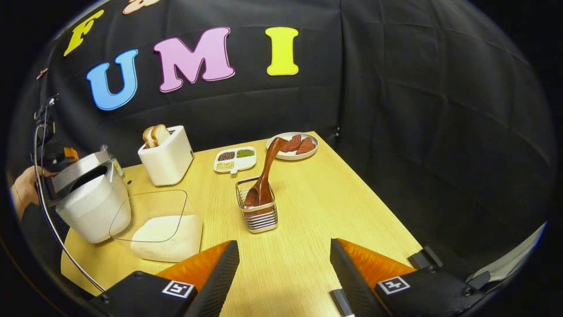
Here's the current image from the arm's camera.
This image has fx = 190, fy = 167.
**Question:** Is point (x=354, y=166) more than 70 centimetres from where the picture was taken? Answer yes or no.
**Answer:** yes

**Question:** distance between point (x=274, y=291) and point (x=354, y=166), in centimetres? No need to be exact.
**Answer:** 91 centimetres

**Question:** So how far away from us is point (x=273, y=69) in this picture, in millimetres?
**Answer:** 782 millimetres

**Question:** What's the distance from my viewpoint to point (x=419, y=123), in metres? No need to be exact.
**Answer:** 0.57 metres

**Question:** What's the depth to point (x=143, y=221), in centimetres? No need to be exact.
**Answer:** 39 centimetres

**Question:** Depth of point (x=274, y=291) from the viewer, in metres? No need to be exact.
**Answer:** 0.25 metres

